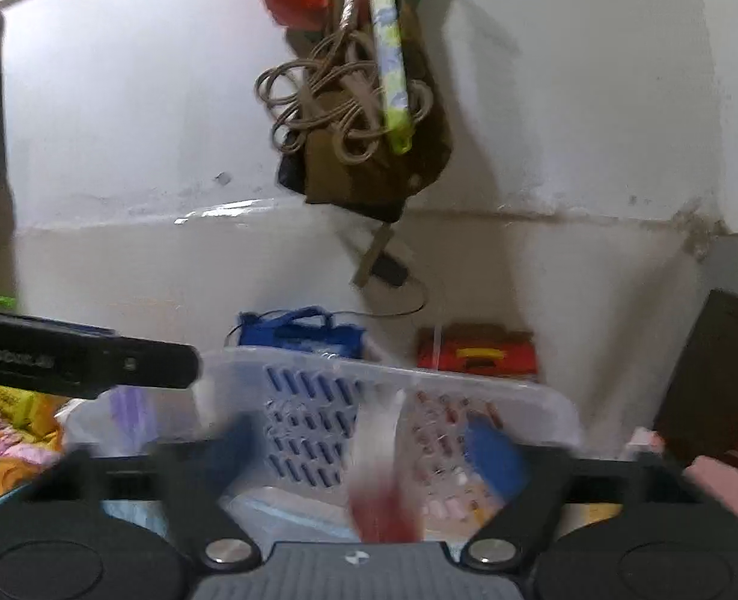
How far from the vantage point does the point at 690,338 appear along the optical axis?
91.5 cm

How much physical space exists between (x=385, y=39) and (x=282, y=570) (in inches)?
26.82

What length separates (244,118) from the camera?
876 mm

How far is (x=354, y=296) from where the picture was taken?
3.093 ft

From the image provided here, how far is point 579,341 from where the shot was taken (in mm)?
959

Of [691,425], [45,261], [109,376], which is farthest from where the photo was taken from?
[45,261]

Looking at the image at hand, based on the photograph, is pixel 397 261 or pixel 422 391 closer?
pixel 422 391

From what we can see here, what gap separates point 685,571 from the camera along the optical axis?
4.1 cm

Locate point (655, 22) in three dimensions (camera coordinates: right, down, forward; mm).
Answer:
(733, -714, 799)

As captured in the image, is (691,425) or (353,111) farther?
(691,425)

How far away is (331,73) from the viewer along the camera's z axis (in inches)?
25.40

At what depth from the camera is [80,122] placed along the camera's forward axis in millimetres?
865

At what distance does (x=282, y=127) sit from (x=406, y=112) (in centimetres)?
24.6

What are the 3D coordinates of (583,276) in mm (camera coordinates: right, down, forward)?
(485, -56, 929)

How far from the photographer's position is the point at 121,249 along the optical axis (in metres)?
0.919

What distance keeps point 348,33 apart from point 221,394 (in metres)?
0.582

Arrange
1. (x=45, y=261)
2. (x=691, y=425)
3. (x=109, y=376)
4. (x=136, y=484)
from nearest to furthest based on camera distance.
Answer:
(x=136, y=484) < (x=109, y=376) < (x=691, y=425) < (x=45, y=261)

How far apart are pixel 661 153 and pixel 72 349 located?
3.806 feet

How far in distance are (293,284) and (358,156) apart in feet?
1.226

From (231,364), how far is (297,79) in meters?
0.539

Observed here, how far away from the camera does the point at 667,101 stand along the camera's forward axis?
2.760 ft

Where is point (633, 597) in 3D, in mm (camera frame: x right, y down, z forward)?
(33, 37, 39)

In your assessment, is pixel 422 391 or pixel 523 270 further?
pixel 523 270
